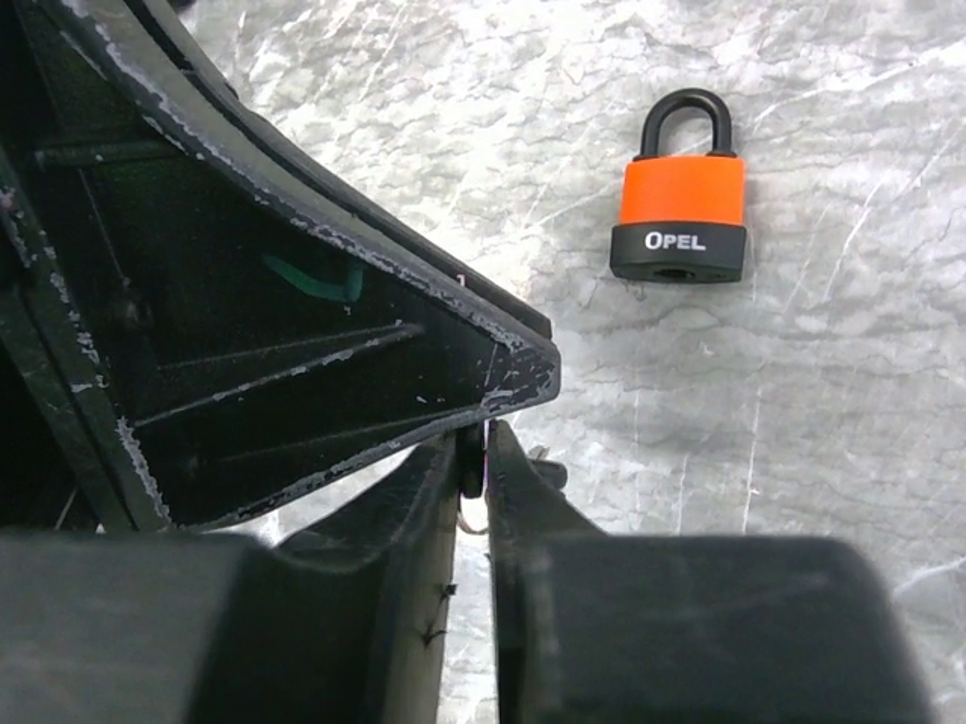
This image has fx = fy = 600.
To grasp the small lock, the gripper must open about 4.0 cm.
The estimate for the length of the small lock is 7.4 cm.
